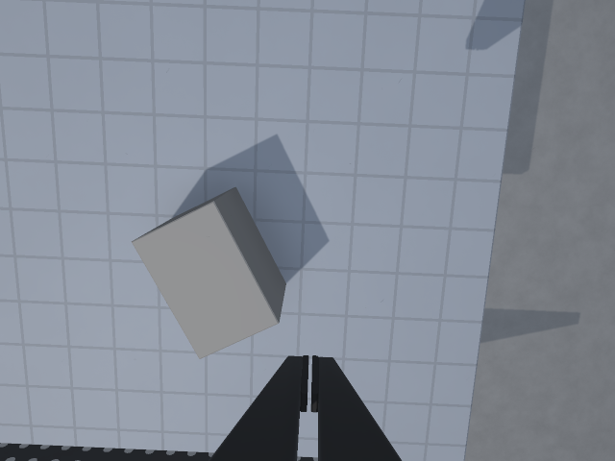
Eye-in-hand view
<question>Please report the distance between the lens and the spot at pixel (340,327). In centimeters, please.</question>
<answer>42.3 cm.</answer>
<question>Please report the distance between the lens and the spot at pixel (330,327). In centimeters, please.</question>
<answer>42.3 cm.</answer>
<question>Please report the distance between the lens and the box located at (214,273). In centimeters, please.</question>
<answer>31.8 cm.</answer>
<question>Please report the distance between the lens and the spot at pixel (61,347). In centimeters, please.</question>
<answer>43.1 cm.</answer>
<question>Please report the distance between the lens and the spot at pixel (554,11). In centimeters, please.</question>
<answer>108.4 cm.</answer>
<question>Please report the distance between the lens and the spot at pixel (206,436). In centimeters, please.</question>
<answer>44.9 cm.</answer>
